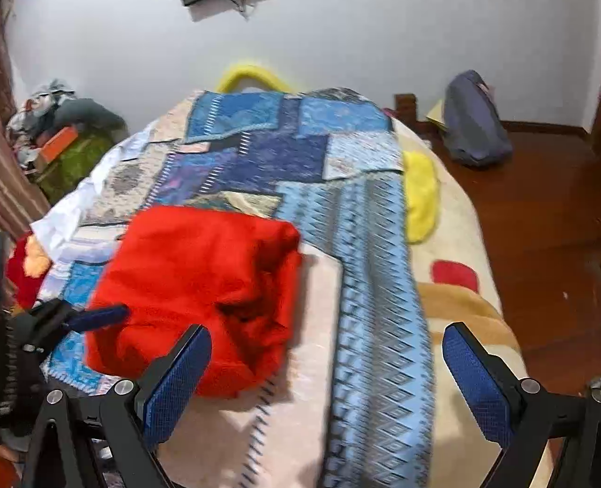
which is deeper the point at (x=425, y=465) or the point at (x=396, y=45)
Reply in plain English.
The point at (x=396, y=45) is further.
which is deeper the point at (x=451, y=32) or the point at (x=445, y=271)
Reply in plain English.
The point at (x=451, y=32) is further.
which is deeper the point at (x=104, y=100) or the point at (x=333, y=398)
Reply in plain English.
The point at (x=104, y=100) is further.
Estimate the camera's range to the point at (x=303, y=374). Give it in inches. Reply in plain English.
Its depth is about 10 inches.
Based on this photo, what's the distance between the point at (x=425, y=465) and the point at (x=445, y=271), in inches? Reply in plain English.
Approximately 10 inches.
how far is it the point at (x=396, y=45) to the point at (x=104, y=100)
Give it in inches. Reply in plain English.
They're about 68 inches apart.
